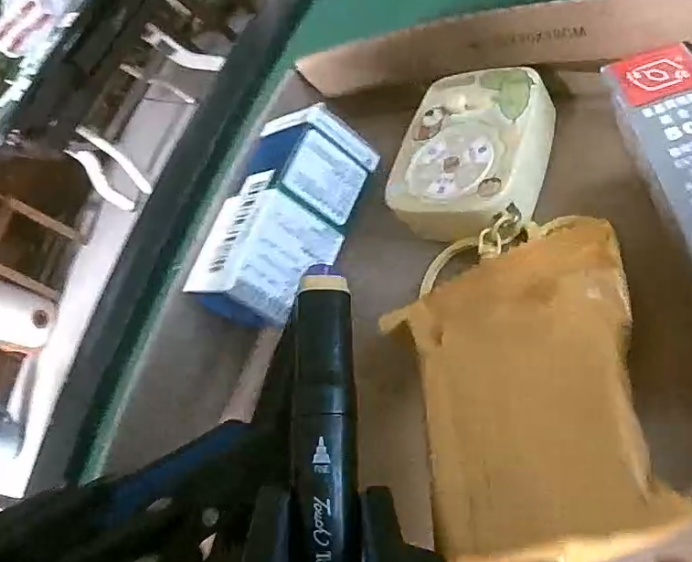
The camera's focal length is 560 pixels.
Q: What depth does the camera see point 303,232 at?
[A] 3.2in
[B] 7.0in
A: [B]
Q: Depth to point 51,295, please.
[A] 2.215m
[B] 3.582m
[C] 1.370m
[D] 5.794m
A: [A]
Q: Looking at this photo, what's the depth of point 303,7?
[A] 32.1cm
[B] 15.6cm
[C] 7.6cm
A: [A]
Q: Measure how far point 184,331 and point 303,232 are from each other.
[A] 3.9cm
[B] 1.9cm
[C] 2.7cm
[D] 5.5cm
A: [D]
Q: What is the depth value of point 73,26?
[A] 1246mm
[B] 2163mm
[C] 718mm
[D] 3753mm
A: [A]
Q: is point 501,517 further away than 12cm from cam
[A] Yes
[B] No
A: [B]
